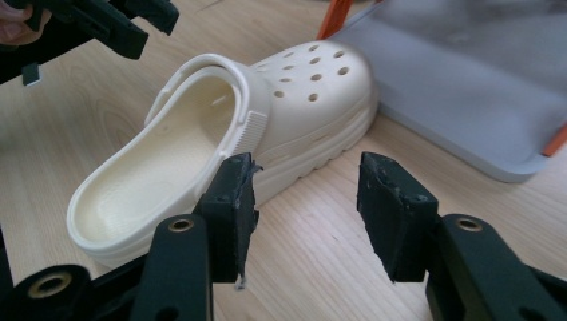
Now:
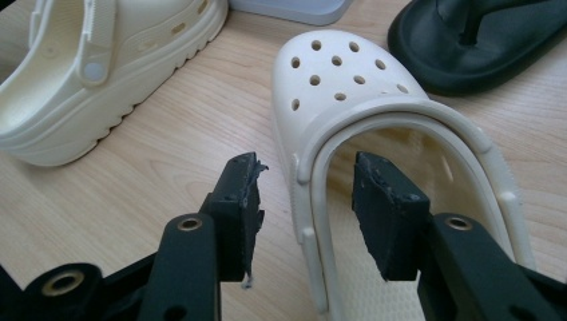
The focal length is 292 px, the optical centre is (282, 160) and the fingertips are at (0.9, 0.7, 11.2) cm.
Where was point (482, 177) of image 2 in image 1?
out of view
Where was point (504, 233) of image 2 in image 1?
out of view
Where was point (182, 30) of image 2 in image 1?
[322, 139]
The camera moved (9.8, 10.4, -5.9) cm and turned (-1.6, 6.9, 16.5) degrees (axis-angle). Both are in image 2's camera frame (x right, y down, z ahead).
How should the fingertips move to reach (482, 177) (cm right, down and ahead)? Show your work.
In image 1: out of view, so can't triangulate
Estimated depth: about 10.3 cm
Right of the camera = (x - centre x) * depth / focal length = (482 - 282) * 10.3 / 292 = 7.1 cm
Down from the camera = (y - centre y) * depth / focal length = (177 - 160) * 10.3 / 292 = 0.6 cm
Offset = (right, down, depth) - fingertips = (7.1, 0.6, 10.3) - (0.9, 0.7, 11.2) = (6.2, -0.1, -0.9) cm
Between the fingers? no
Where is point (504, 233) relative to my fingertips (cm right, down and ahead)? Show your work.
In image 1: out of view, so can't triangulate
Estimated depth: about 10.3 cm
Right of the camera = (x - centre x) * depth / focal length = (504 - 282) * 10.3 / 292 = 7.8 cm
Down from the camera = (y - centre y) * depth / focal length = (233 - 160) * 10.3 / 292 = 2.6 cm
Offset = (right, down, depth) - fingertips = (7.8, 2.6, 10.3) - (0.9, 0.7, 11.2) = (6.9, 1.9, -0.9) cm
Between the fingers? no
